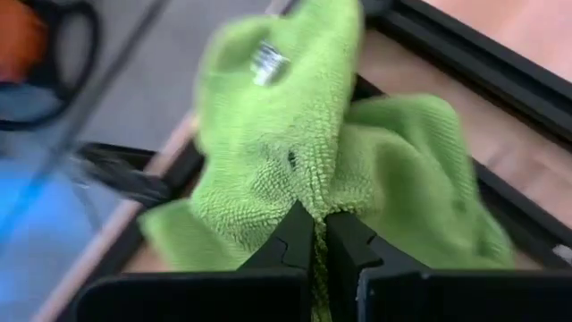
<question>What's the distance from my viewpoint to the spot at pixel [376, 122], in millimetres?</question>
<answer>Approx. 150 millimetres</answer>
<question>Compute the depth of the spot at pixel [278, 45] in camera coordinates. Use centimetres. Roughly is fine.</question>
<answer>Approx. 14 centimetres</answer>
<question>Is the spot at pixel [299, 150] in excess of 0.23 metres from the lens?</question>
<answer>No</answer>
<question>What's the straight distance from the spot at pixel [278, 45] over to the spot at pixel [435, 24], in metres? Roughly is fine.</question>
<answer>Approx. 0.10 metres</answer>
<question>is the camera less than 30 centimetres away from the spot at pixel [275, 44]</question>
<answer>Yes</answer>
